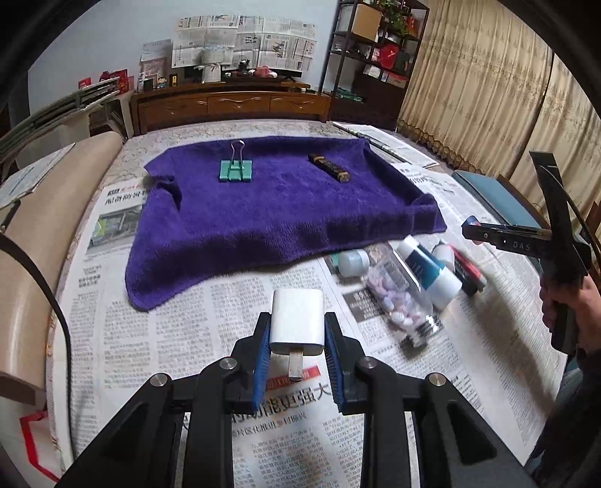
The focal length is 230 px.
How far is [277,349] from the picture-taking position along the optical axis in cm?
10.3

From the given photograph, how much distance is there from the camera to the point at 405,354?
163 millimetres

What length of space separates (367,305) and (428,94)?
9.441 ft

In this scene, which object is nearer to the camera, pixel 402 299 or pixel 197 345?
pixel 197 345

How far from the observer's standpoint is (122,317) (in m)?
0.143

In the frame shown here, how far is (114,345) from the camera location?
0.127m

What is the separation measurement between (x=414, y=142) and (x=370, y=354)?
2.959 m

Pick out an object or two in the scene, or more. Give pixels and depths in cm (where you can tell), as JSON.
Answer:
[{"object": "purple towel", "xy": [271, 214]}, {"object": "white plug adapter", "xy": [298, 321], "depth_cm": 10.3}, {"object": "dark lighter-like bar", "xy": [329, 168], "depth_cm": 32.1}, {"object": "clear pill bottle", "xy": [394, 297]}, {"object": "blue-and-white bottle", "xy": [432, 272], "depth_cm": 18.7}, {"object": "green binder clip", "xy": [236, 169], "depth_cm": 27.3}]

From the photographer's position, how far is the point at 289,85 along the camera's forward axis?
163.5 centimetres

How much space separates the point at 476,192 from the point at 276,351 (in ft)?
3.343

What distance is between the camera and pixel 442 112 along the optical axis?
1.741m

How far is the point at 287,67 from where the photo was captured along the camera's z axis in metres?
1.557

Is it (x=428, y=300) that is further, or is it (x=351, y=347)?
(x=428, y=300)

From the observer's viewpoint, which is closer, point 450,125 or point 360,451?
point 360,451

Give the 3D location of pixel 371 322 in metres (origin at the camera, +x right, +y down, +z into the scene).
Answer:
(0.062, 0.051, 0.179)

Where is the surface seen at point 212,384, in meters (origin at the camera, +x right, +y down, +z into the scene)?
(-0.027, 0.039, 0.062)

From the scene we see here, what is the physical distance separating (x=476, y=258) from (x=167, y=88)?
84.37 inches

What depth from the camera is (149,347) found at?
13.5cm
